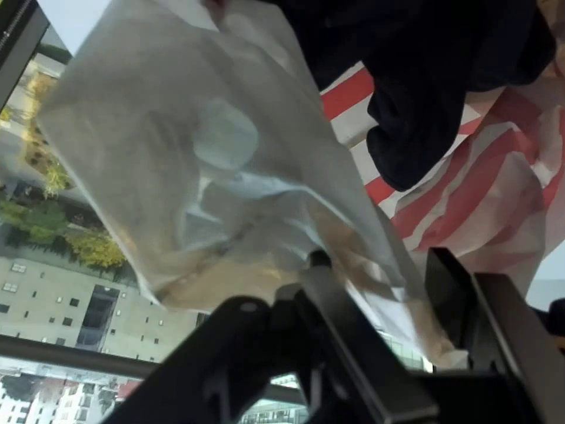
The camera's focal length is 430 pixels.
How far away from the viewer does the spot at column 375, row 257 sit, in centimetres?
It's about 14.3 centimetres away.
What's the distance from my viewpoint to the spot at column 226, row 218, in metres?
Maybe 0.157 metres.
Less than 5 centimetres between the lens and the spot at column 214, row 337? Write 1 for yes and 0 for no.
0
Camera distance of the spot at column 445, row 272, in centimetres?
The spot at column 445, row 272 sits about 15.0 centimetres away.
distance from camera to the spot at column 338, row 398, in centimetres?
The camera is 8.8 centimetres from the spot at column 338, row 398.
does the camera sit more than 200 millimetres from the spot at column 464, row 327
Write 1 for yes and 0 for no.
0
